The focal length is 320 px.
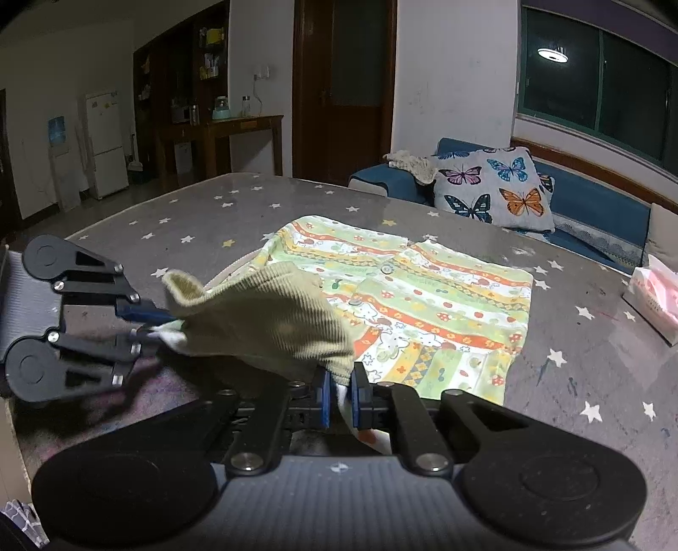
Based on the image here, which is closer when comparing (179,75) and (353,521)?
(353,521)

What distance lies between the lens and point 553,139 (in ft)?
5.486

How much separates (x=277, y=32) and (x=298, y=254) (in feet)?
8.571

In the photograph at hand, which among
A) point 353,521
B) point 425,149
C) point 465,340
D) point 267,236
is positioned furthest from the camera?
point 425,149

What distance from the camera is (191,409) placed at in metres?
0.076

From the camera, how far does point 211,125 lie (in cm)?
180.6

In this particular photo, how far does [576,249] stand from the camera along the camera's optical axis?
1243 mm

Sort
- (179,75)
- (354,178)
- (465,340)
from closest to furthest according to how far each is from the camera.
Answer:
1. (465,340)
2. (354,178)
3. (179,75)

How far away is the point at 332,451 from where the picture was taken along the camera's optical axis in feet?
0.581

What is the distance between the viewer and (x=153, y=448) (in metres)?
0.054

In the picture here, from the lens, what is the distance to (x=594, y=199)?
1.261 m

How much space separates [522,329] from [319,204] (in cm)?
42.1

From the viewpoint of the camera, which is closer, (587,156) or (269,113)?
(587,156)

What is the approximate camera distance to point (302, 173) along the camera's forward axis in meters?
2.502

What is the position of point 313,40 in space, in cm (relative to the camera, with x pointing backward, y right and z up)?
(-189.4, -20.0, 200.0)

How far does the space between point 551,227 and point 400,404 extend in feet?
5.284

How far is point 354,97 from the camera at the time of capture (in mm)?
2081

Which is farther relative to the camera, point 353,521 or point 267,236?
point 267,236

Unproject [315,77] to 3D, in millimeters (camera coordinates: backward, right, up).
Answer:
(-2100, -186, 1737)

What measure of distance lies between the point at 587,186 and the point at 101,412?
2025 millimetres

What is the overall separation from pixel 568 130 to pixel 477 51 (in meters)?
0.896

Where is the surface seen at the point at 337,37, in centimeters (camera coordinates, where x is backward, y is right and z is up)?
(-188.0, -0.9, 202.3)

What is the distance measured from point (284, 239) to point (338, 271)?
92mm
